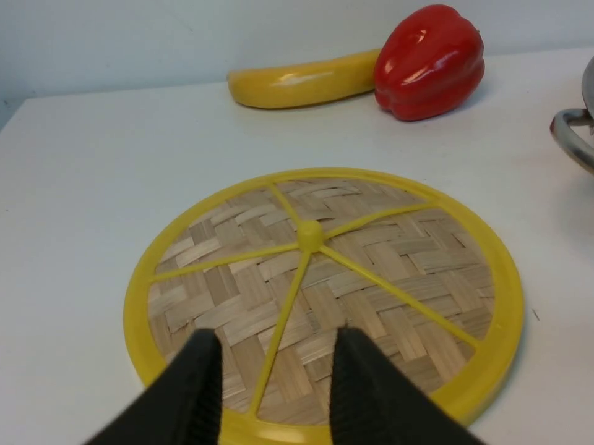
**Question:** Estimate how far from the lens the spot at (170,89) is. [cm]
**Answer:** 55.4 centimeters

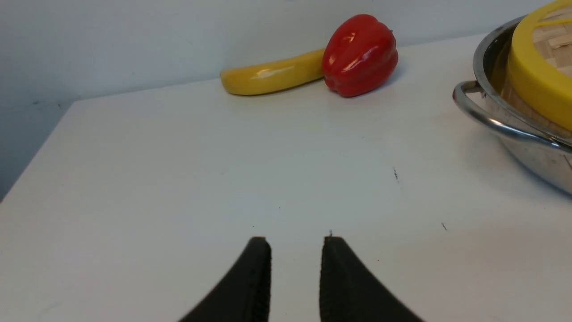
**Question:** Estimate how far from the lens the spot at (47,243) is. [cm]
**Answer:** 34.9 centimeters

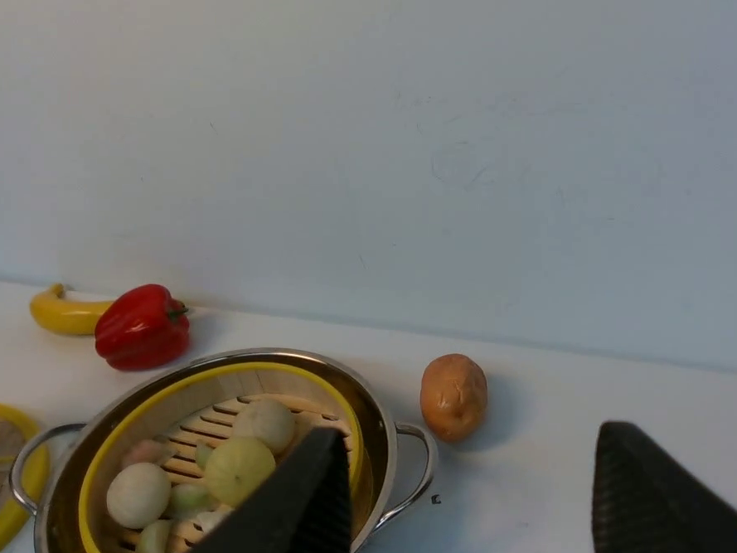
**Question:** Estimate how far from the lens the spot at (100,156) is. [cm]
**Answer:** 82.8 centimeters

